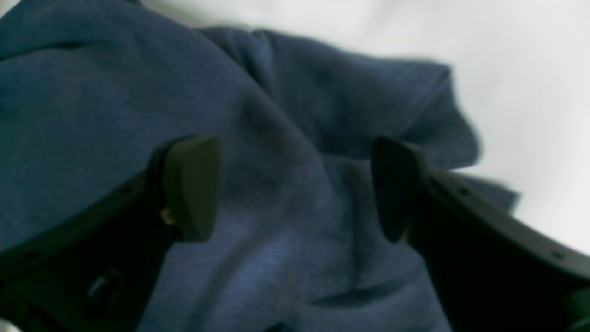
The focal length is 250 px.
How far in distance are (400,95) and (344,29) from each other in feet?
0.242

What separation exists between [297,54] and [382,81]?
0.170ft

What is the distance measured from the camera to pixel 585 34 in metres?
0.157

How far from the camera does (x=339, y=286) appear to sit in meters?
0.138

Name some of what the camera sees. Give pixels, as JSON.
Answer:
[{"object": "shirt", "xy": [93, 92]}]

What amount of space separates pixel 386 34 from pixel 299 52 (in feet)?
0.232

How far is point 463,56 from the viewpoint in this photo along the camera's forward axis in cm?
16.7

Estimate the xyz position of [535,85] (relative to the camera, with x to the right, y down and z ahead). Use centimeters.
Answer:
(15.3, -5.2, 15.9)

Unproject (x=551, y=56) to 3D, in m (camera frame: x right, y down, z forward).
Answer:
(0.164, -0.070, 0.159)

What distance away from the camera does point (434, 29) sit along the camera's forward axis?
0.171 metres

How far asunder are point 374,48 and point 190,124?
0.435 ft

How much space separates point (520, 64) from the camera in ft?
0.529

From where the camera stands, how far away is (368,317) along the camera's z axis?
134mm

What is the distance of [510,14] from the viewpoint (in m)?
0.165

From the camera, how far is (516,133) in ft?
0.521
